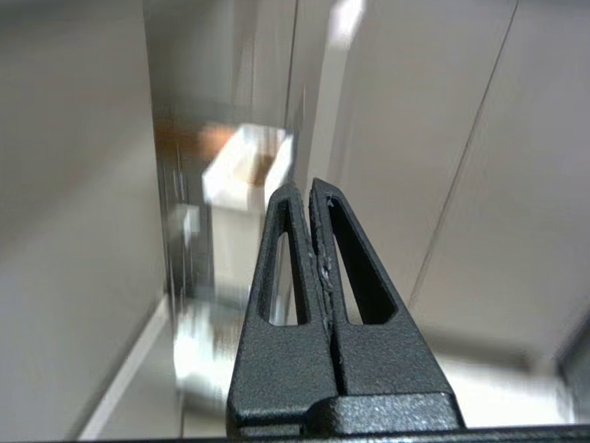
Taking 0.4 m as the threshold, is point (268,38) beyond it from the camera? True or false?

true

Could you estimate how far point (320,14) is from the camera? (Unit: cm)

Its depth is about 68.7 cm.

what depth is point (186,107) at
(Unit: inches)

Roughly 29.1 in.

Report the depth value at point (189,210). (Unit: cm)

I'd say 64.5 cm.

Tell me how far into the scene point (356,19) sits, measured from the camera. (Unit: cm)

Point (356,19) sits about 67.9 cm away.

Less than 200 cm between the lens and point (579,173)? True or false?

true

